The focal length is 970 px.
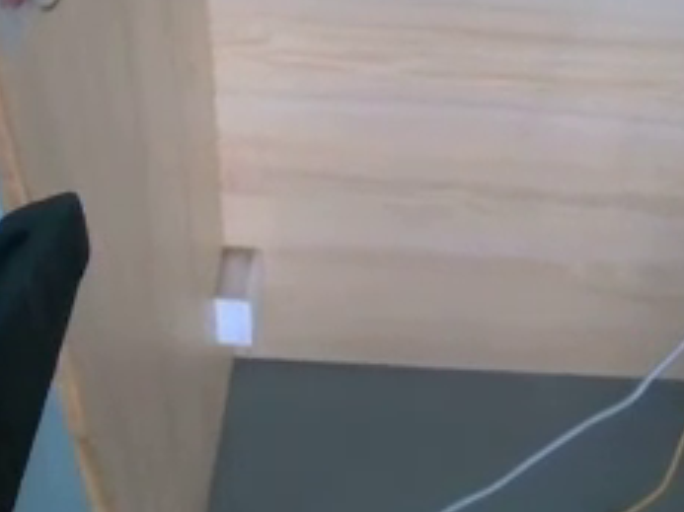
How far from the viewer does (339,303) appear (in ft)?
4.20

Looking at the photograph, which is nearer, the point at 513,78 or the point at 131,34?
the point at 131,34

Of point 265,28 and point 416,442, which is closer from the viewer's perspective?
point 265,28

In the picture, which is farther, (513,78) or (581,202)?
(581,202)

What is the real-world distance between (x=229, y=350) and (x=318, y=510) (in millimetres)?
233

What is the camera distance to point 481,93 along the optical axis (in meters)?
1.05

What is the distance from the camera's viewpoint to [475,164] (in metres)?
1.11

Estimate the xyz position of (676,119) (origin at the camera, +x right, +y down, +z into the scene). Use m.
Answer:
(0.359, -0.142, 1.060)

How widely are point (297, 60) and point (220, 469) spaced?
528 mm

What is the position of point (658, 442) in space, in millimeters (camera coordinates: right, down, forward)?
(417, 249, 1292)

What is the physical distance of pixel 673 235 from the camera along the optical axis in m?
1.18

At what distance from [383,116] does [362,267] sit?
0.759 ft

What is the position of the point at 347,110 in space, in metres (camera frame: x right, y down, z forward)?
(0.008, -0.148, 1.068)

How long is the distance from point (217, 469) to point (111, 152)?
711mm

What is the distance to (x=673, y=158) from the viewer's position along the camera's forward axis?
1097 mm

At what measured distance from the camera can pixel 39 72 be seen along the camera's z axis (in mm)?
477

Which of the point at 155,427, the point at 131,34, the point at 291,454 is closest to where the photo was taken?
the point at 131,34

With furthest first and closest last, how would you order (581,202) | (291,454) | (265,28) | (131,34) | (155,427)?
(291,454) → (581,202) → (265,28) → (155,427) → (131,34)

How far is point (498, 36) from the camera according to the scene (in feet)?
3.28

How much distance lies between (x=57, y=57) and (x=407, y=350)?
89.6cm

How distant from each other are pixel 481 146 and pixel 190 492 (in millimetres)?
484

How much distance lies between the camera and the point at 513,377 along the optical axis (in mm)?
1349

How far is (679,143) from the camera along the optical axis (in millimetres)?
1083
